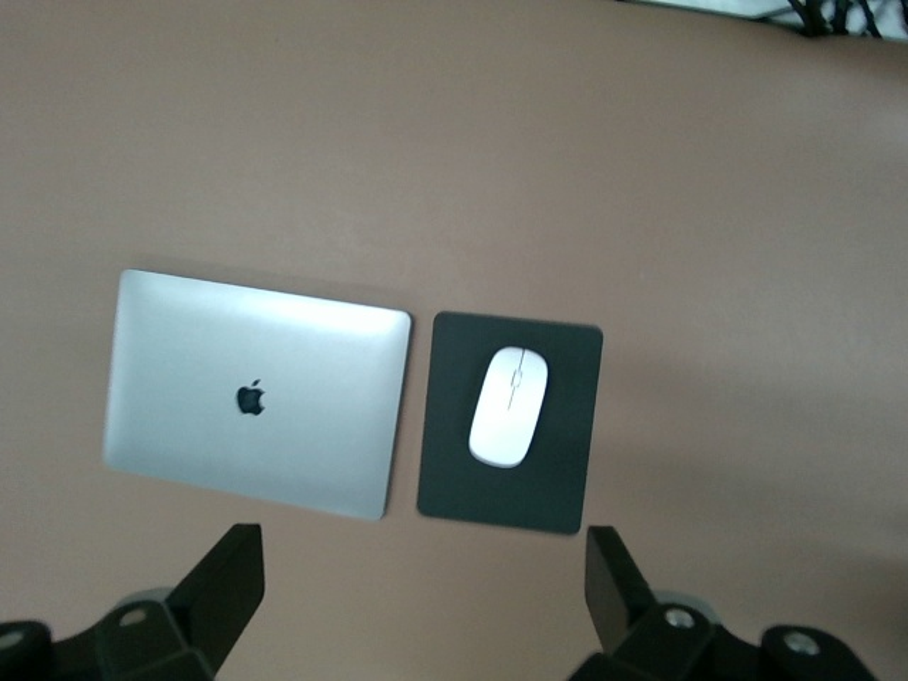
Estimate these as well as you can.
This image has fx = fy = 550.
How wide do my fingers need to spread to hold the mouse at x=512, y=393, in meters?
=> 0.059 m
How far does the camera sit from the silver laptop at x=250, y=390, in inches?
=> 21.9 in
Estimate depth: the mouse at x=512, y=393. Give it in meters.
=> 0.517 m
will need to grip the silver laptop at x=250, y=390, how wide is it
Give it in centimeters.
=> 21.0 cm
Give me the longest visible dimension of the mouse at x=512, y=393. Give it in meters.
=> 0.116 m
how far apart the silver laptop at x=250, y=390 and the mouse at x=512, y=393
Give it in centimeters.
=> 26.5 cm
